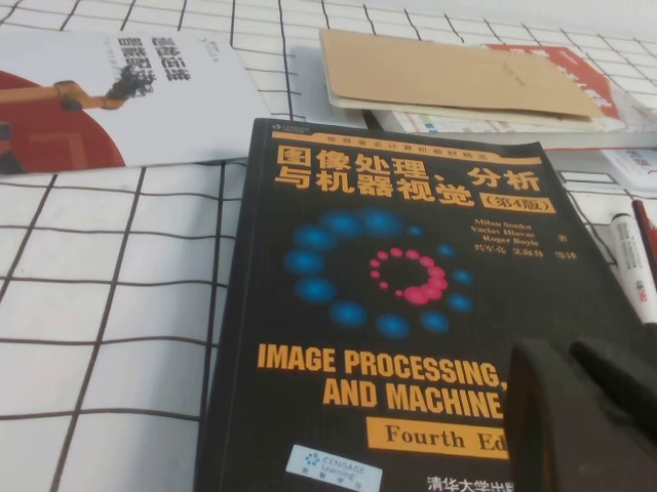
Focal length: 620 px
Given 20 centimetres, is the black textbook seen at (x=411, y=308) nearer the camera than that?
No
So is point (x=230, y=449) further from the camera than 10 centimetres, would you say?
Yes
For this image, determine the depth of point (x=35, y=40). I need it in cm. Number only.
52.4
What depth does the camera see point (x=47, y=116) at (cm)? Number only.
43.1
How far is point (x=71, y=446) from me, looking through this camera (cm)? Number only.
24.1
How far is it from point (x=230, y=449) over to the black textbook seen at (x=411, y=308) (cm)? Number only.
10.9
